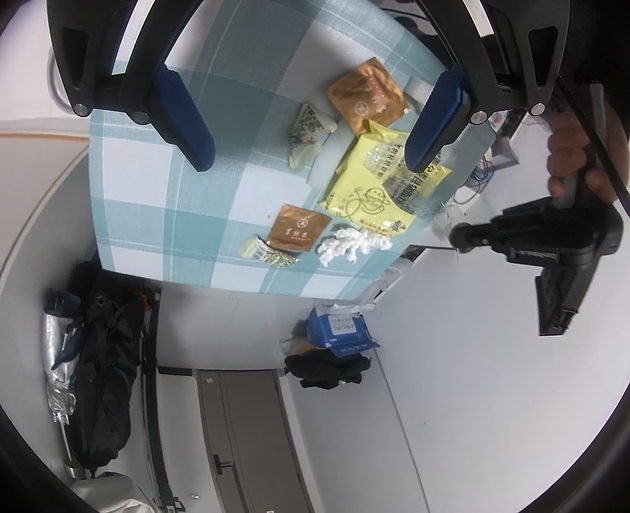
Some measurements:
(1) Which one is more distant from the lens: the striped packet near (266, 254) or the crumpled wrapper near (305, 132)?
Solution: the striped packet
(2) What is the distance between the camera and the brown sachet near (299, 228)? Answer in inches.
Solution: about 11.2 inches
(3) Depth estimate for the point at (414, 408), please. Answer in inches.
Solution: about 35.5 inches
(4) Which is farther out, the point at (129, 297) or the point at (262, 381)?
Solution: the point at (262, 381)
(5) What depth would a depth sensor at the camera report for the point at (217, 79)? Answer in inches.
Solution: about 5.9 inches
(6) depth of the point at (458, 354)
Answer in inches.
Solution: about 31.5 inches
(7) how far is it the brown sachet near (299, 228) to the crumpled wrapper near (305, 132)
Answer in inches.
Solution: about 4.8 inches
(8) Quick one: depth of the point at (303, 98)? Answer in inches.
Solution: about 7.2 inches
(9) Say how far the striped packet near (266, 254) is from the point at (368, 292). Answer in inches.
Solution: about 36.2 inches
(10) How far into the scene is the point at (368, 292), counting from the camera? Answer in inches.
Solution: about 43.7 inches
